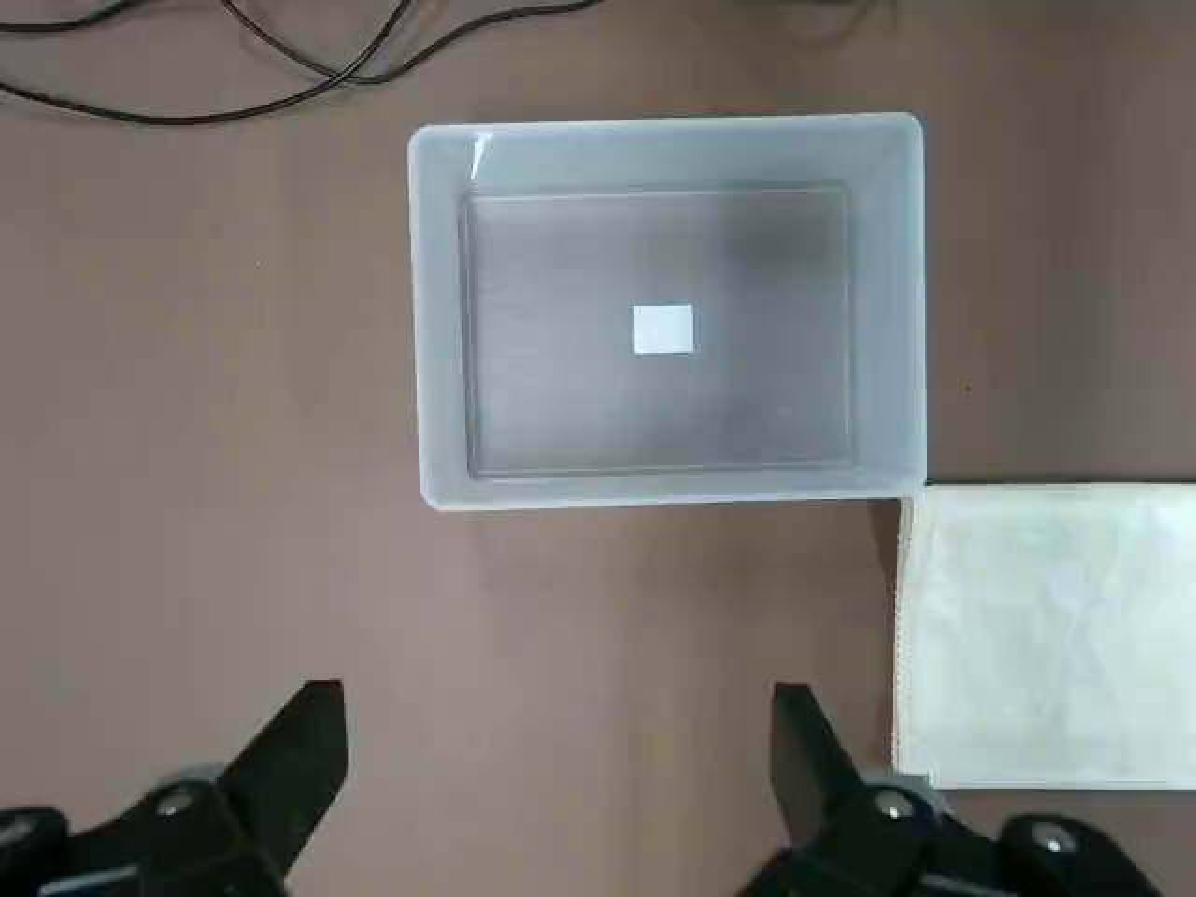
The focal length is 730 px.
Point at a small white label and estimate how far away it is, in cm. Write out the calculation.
Position in the image: (662, 331)
Edge pixels: (632, 329), (692, 329)
Apparent size = 692 - 632 = 60 px
True size: about 4.6 cm
Distance from the camera = focal length * true size / apparent size = 730 * 4.6 / 60 = 56.0 cm
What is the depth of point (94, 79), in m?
0.547
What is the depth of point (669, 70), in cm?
54.6
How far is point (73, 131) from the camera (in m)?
0.549
